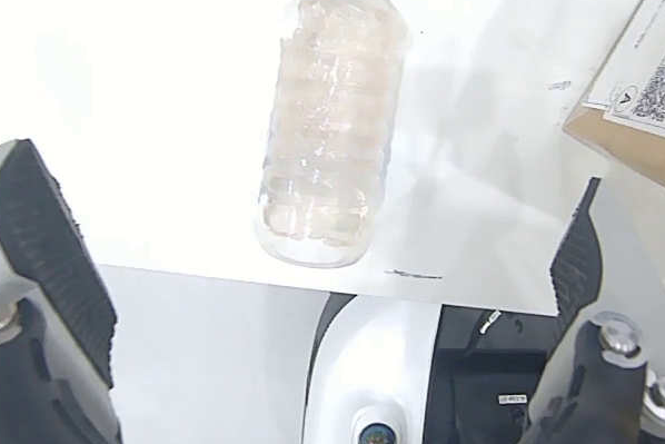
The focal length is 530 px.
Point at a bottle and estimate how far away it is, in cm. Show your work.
Position in the image: (341, 40)
Edges: (277, 84), (397, 101)
Span in the image = sqrt((397 - 277)^2 + (101 - 84)^2) = 121 px
Physical span ≈ 6.5 cm
Distance from the camera = focal length * physical span / span in the image = 530 * 6.5 / 121 = 28.5 cm
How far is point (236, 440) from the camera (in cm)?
108.8
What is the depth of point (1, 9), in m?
0.32
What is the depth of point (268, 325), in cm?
104.2
